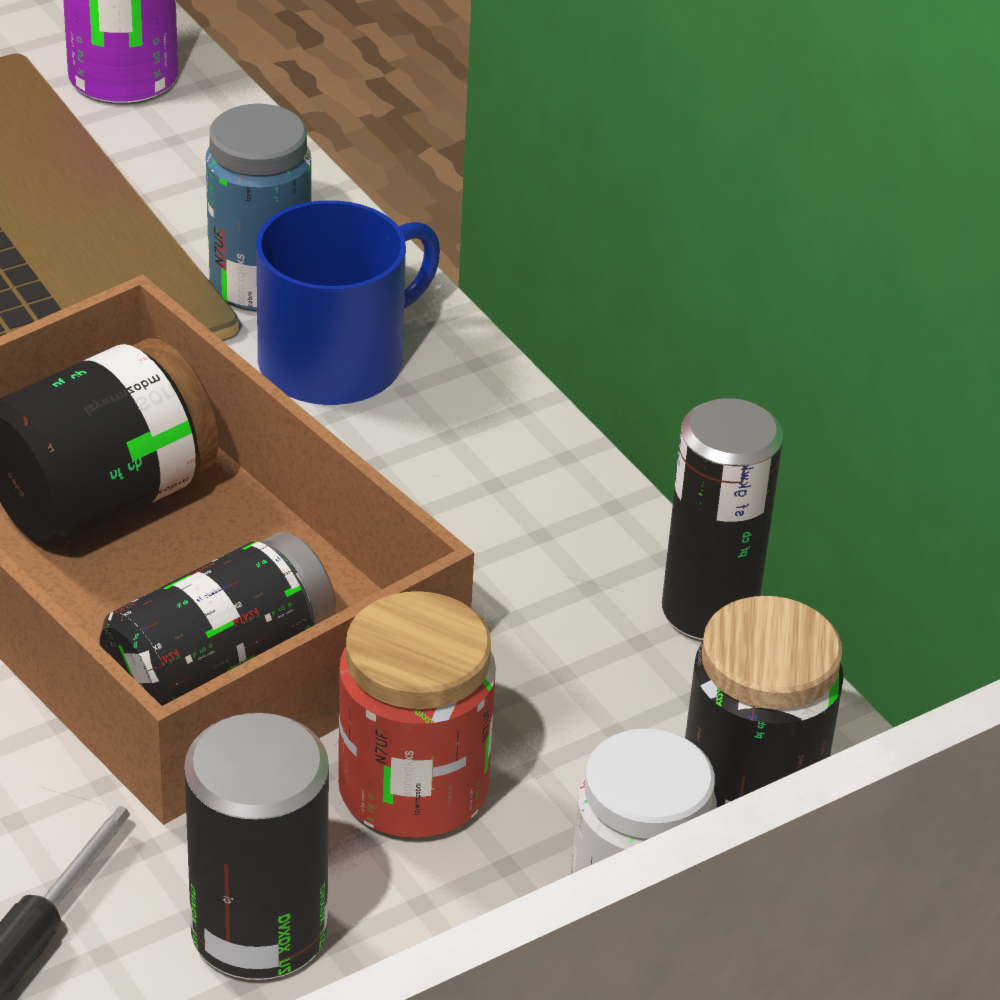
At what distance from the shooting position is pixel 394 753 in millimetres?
1406

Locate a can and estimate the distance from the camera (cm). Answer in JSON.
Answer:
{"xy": [257, 844], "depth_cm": 131.1}

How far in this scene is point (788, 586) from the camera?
7.456ft

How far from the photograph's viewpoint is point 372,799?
1.434 meters

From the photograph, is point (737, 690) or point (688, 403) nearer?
point (737, 690)

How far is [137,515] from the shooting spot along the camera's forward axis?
1620 millimetres

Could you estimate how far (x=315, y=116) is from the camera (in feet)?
10.620

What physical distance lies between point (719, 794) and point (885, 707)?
79.1cm

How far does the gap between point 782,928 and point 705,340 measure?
3.679 ft

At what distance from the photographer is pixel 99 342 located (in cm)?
166.5

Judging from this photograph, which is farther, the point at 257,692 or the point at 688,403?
the point at 688,403

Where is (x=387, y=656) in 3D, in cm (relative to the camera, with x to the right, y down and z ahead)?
(-5.4, 7.6, 139.5)

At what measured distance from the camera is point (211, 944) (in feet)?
4.489

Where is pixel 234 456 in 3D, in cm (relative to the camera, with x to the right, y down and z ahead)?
(-15.3, -2.5, 165.7)

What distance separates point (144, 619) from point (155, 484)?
5.32 inches

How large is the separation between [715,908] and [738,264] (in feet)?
3.602

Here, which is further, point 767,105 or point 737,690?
point 767,105

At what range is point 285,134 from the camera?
1710mm
